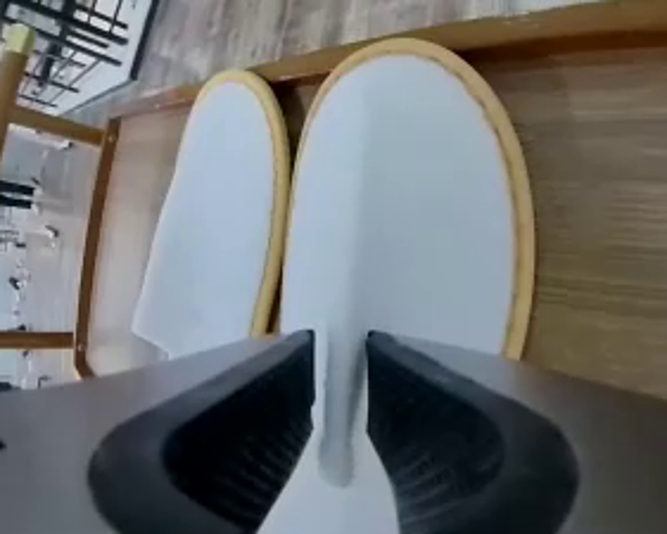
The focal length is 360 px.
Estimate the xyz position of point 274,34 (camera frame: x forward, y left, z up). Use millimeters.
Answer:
(1155, 234, 865)

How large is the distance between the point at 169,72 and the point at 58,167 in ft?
9.007

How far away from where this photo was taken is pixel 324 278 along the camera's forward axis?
0.446 feet

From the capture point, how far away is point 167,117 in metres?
0.264

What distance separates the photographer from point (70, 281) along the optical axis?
271.3 cm

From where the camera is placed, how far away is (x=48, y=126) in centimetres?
29.3

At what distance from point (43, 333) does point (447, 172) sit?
0.437 metres

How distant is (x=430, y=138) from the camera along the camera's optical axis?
0.115 meters

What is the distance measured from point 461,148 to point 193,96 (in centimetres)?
19.7

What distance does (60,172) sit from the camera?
3245mm

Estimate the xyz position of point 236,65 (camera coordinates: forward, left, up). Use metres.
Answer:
(1.301, 0.417, 0.818)

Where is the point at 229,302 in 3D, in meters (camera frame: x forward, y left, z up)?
(0.178, 0.051, -0.019)

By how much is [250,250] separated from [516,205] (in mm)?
117

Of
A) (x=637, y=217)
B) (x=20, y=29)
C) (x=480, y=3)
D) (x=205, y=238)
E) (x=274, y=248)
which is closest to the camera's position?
(x=637, y=217)

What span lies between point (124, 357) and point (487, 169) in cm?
31.8

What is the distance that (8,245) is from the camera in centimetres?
445.4

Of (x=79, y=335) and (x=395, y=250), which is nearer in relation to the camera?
(x=395, y=250)

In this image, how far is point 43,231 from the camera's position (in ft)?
10.216

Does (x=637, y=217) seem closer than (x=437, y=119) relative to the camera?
Yes

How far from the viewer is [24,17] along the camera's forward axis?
146.0cm

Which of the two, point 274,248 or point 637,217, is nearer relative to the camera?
point 637,217

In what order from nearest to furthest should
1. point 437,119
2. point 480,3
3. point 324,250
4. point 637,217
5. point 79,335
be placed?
point 637,217
point 437,119
point 324,250
point 79,335
point 480,3

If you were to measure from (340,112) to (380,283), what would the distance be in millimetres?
65
